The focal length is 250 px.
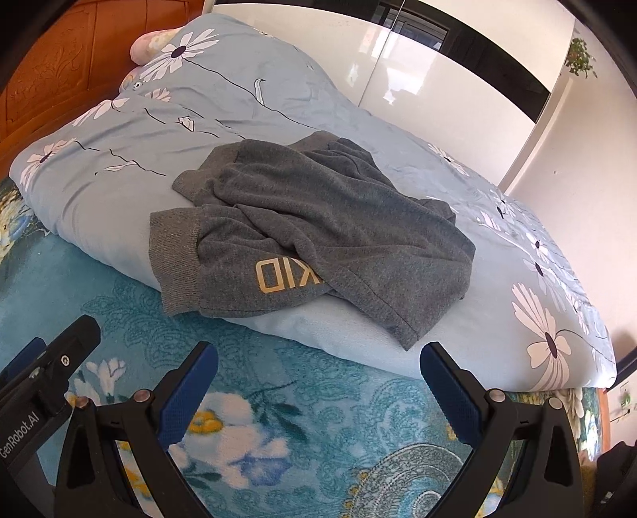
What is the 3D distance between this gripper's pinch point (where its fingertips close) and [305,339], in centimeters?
7.8

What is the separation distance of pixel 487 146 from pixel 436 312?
152.6cm

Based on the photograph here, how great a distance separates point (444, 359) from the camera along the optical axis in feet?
0.29

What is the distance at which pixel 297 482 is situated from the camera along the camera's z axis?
140 millimetres

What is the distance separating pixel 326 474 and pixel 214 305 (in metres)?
0.17

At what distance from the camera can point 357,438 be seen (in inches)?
6.90

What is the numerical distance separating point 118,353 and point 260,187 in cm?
22.7

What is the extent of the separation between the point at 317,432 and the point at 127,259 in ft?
0.77

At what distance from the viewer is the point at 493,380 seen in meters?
0.21

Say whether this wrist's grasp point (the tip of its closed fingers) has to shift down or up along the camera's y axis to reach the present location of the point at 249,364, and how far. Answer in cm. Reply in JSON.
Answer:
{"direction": "down", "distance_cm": 4.1}

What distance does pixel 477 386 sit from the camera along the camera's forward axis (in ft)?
0.22

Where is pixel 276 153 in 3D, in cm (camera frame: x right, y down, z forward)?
(-4.9, -14.6, 26.6)

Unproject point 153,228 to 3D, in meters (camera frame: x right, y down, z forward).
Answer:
(-0.153, -0.043, 0.189)

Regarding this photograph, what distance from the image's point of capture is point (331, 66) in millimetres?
955

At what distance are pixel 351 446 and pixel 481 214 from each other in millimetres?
584

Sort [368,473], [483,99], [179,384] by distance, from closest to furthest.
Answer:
[179,384]
[368,473]
[483,99]

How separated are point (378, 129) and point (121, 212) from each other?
31.42 inches

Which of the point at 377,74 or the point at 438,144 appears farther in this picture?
the point at 438,144

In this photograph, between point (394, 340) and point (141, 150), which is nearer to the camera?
point (394, 340)

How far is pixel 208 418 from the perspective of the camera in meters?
0.16

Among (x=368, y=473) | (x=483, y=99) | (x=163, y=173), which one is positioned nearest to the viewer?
(x=368, y=473)

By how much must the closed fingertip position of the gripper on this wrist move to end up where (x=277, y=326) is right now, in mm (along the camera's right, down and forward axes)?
(-35, 7, 70)

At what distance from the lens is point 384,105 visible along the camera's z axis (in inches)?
42.52

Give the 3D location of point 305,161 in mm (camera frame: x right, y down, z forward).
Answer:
(-14, -131, 262)

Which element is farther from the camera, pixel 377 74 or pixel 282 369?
pixel 377 74

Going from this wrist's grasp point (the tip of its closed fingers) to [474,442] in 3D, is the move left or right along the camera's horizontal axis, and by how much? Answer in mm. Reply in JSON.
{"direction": "right", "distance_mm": 50}

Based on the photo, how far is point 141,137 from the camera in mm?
297
